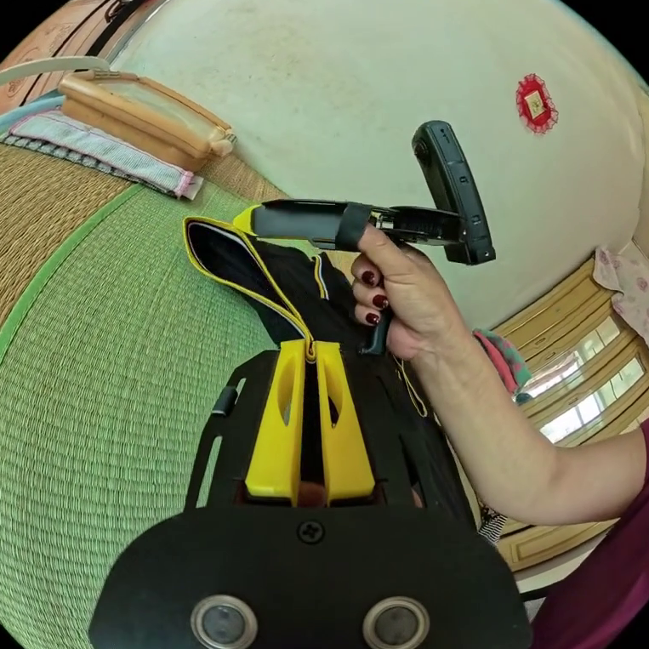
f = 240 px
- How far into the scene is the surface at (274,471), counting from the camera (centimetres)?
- About 6.0 cm.
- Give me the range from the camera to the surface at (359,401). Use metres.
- It's 0.086 m away.
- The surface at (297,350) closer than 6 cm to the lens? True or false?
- False
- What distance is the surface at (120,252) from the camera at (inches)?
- Depth: 6.4 in.
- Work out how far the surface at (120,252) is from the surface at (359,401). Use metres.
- ~0.231 m
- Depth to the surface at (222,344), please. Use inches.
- About 8.1 in from the camera.
